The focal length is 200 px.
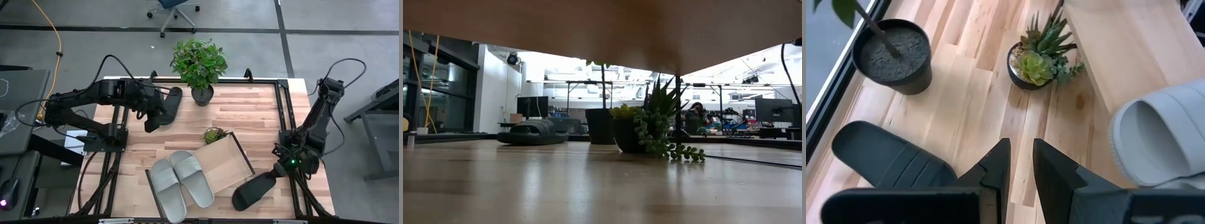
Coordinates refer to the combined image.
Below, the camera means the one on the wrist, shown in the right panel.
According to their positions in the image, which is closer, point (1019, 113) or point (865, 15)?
point (865, 15)

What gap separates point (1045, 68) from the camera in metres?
0.363

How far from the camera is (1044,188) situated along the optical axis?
0.279 ft

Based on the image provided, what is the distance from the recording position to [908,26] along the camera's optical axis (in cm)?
34.8

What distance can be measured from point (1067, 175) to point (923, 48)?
1.133ft

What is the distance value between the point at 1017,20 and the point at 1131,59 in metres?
0.285

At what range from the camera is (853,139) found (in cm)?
33.5

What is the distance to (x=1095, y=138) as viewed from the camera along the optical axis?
0.409 meters

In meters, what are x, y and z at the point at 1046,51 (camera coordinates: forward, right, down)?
(0.364, 0.072, -0.114)

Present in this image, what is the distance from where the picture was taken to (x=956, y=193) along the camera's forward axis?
3.5cm

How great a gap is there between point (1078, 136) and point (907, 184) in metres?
0.317

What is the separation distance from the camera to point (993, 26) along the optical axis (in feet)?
1.557

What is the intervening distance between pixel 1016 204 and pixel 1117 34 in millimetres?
331

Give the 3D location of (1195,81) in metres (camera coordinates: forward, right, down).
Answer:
(0.238, 0.225, -0.039)

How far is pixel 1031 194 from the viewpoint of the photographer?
1.198 feet

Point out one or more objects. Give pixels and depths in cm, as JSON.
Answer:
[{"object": "slide", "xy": [887, 158], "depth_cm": 32.7}]

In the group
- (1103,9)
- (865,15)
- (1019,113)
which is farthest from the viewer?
(1019,113)

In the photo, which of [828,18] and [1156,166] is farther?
[828,18]
